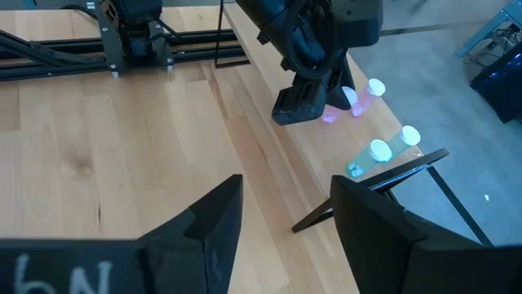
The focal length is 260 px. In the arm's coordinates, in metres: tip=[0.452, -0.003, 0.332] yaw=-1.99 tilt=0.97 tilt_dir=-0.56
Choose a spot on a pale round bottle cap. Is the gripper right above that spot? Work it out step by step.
Pale round bottle cap: pixel (379, 148)
Going straight down, the gripper lands at: (221, 283)
Gap right in the picture ≈ 0.166 m
Gap up in the picture ≈ 0.130 m
Picture right, in the arm's axes = (cos(yaw), sin(yaw)) = (cos(-1.99), sin(-1.99)) = (-0.407, -0.913)
Picture up, in the arm's axes = (-sin(yaw), cos(yaw)) = (0.913, -0.407)
Move = gap right × picture right + gap up × picture up = 0.166 × (-0.407, -0.913) + 0.130 × (0.913, -0.407) = (0.051, -0.204) m
Target = tip + move = (0.452, -0.003) + (0.051, -0.204) = (0.503, -0.207) m
Length of the move = √(0.051² + (-0.204)²) = 0.210 m
Lined up (within 0.02 m)? 0.210 ≥ 0.02, so no
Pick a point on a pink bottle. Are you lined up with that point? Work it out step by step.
Pink bottle: pixel (373, 91)
Going straight down, the gripper lands at: (221, 283)
Gap right in the picture ≈ 0.184 m
Gap up in the picture ≈ 0.229 m
Picture right, in the arm's axes = (cos(yaw), sin(yaw)) = (cos(-1.99), sin(-1.99)) = (-0.407, -0.913)
Picture up, in the arm's axes = (-sin(yaw), cos(yaw)) = (0.913, -0.407)
Move = gap right × picture right + gap up × picture up = 0.184 × (-0.407, -0.913) + 0.229 × (0.913, -0.407) = (0.134, -0.261) m
Target = tip + move = (0.452, -0.003) + (0.134, -0.261) = (0.586, -0.264) m
Length of the move = √(0.134² + (-0.261)²) = 0.293 m
Lined up (within 0.02 m)? 0.293 ≥ 0.02, so no
